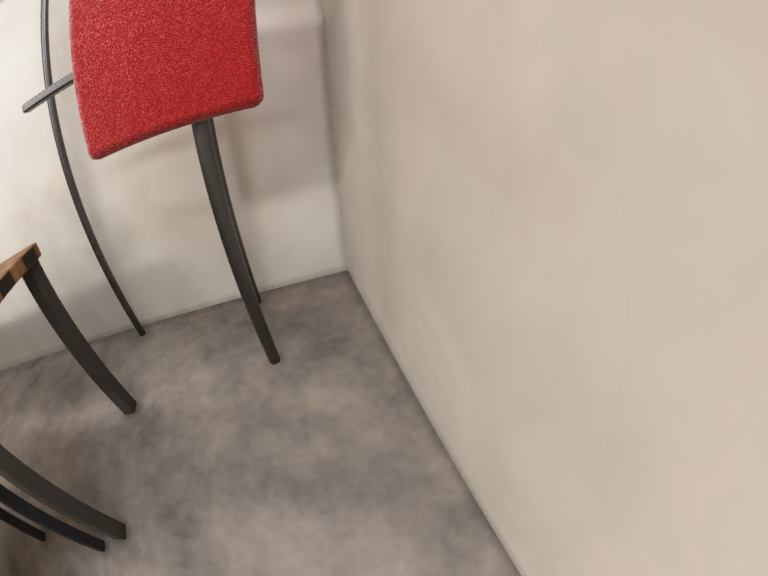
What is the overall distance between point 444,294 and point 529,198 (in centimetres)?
31.9

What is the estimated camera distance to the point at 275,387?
1.046 meters

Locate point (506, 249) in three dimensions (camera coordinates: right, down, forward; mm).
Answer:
(168, -53, 396)

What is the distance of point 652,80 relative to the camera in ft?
0.442

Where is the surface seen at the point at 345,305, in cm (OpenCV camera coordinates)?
(-17.8, 8.1, 141.0)

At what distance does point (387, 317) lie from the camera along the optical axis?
110.1 cm

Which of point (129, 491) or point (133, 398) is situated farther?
point (133, 398)

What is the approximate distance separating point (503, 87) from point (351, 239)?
1.098 meters

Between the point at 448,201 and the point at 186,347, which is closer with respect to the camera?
the point at 448,201

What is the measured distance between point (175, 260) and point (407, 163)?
1.233 meters

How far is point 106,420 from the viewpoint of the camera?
841 mm

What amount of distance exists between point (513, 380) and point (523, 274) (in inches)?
7.18

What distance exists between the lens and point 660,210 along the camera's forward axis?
174mm

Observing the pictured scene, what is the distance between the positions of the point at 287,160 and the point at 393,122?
2.504 ft

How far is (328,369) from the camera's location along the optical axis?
111.3 centimetres

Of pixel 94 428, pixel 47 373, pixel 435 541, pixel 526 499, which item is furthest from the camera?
pixel 47 373

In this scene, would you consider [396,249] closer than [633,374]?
No

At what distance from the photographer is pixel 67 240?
35.97 inches

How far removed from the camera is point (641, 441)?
218mm

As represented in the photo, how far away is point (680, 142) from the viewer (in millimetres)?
136

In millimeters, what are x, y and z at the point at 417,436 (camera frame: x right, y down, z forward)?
(105, 464, 879)

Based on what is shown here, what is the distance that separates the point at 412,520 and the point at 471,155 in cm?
86.1

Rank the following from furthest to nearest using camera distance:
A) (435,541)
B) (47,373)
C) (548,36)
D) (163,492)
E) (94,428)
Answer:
(47,373), (94,428), (163,492), (435,541), (548,36)
